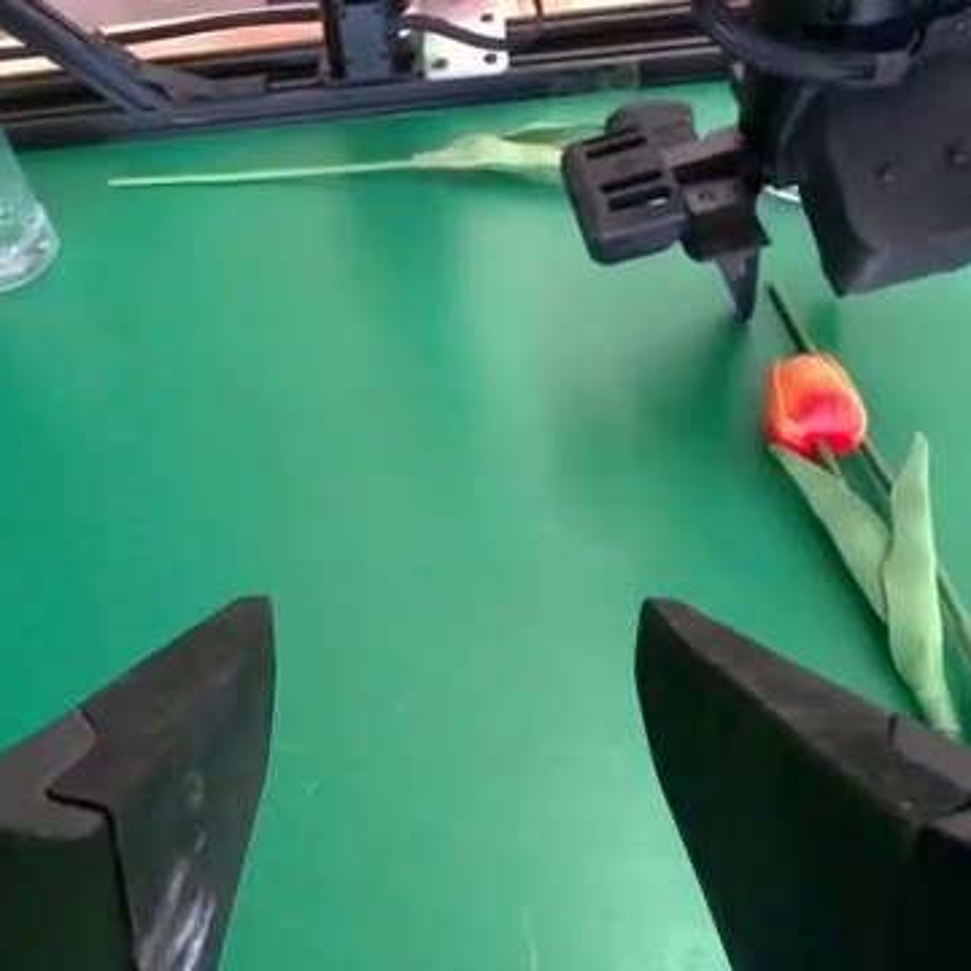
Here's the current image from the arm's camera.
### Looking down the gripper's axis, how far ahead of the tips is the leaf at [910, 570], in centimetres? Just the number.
17

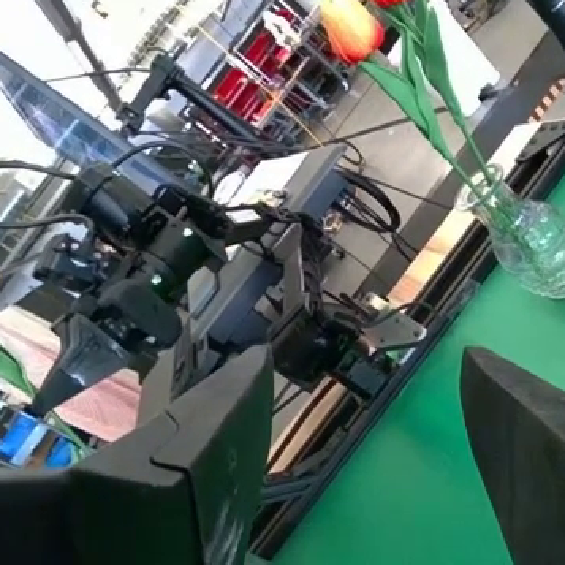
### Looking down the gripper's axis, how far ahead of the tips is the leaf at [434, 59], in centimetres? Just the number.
30

